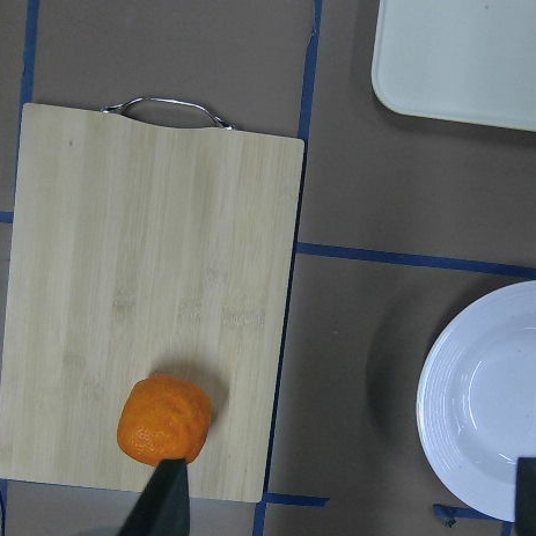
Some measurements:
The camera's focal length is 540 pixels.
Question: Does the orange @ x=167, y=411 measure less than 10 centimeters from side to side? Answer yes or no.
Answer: Yes

